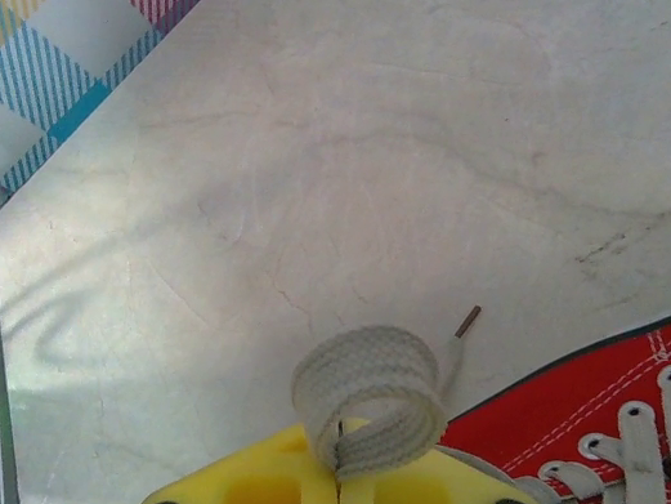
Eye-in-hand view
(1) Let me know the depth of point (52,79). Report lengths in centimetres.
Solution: approx. 54.5 centimetres
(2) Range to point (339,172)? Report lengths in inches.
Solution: approx. 12.3 inches
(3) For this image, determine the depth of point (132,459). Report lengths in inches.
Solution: approx. 11.6 inches
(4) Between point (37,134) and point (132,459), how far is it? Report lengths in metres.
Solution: approx. 0.442 metres
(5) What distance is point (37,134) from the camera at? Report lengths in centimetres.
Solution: approx. 57.7 centimetres
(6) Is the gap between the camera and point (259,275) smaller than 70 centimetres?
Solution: yes
